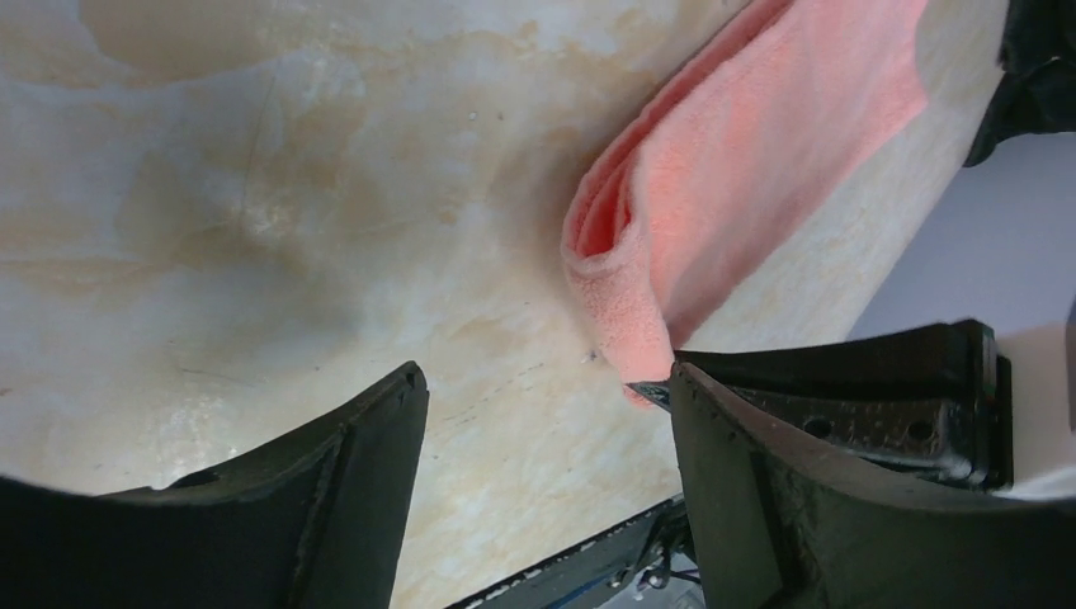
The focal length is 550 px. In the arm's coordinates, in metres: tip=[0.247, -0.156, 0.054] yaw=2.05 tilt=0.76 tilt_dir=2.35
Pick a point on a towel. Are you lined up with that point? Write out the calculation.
Towel: pixel (797, 91)
Spot straight below the gripper: (454, 302)
Gap right in the image ≈ 0.171 m
Gap up in the image ≈ 0.035 m
Image right, in the arm's axes = (cos(yaw), sin(yaw)) = (cos(2.05), sin(2.05)) = (-0.461, 0.887)
Image up, in the arm's axes = (-sin(yaw), cos(yaw)) = (-0.887, -0.461)
Move = gap right × image right + gap up × image up = 0.171 × (-0.461, 0.887) + 0.035 × (-0.887, -0.461) = (-0.110, 0.136) m
Goal = tip + move = (0.247, -0.156) + (-0.110, 0.136) = (0.137, -0.020) m
Length of the move = √((-0.110)² + 0.136²) = 0.175 m
Lined up (within 0.02 m)? 0.175 ≥ 0.02, so no
